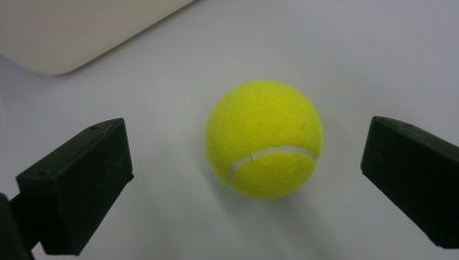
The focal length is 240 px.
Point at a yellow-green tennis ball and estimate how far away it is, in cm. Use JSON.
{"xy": [265, 137], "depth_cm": 10.8}
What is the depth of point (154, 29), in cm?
21.4
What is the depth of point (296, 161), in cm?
11.1
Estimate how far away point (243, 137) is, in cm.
11.1
